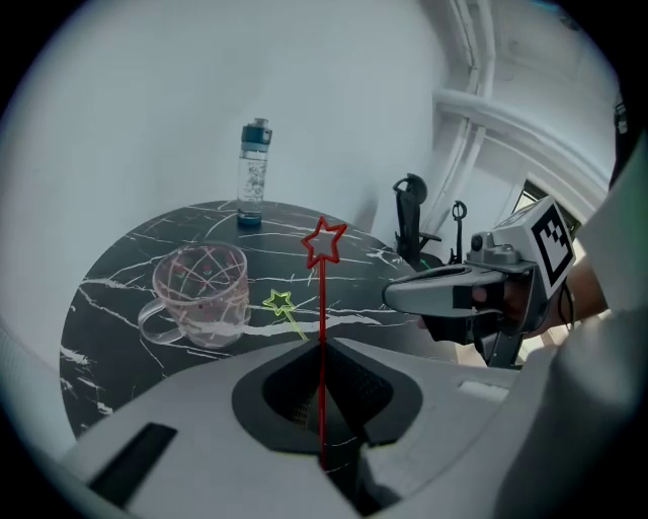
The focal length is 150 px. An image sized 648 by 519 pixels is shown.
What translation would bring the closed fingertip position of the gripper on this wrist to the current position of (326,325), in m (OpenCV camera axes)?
(-0.004, 0.039, 0.098)

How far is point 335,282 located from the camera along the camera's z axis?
291 millimetres

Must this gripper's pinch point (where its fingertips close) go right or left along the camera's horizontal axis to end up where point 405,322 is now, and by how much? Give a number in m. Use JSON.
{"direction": "right", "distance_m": 0.142}

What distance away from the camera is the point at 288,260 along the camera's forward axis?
0.310 m

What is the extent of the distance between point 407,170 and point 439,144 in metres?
0.649

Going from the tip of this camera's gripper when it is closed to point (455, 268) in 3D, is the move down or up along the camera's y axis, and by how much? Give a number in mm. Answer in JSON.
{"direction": "up", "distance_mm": 46}

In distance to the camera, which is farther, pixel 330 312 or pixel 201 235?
pixel 201 235

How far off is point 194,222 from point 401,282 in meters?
0.476

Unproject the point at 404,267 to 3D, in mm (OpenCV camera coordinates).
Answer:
(245, 18, 431)

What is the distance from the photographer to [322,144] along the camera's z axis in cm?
70.8

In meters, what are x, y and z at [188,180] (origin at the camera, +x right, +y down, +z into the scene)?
(-0.506, -0.302, 0.425)

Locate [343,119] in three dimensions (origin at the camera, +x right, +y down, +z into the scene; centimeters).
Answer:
(11.3, -79.2, 66.9)

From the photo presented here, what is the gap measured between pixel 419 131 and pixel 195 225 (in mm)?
1859

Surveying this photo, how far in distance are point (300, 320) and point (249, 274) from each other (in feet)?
0.399

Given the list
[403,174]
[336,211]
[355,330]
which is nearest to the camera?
[355,330]

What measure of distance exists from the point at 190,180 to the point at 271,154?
0.359 m

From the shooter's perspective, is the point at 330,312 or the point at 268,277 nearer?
the point at 330,312

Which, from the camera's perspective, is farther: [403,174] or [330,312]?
[403,174]

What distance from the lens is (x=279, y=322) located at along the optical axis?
19.3 centimetres

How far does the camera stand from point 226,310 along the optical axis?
0.415ft

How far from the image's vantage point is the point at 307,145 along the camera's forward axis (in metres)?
0.667

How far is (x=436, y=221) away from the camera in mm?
1506

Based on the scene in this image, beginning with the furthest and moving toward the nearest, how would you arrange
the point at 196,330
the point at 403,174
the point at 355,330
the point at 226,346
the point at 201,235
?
the point at 403,174 > the point at 201,235 > the point at 355,330 > the point at 226,346 > the point at 196,330

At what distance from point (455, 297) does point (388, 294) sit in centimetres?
5.7

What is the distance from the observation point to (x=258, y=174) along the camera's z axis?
0.321 meters

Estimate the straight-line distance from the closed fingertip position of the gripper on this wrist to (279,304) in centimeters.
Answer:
12.9

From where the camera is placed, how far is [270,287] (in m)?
0.238
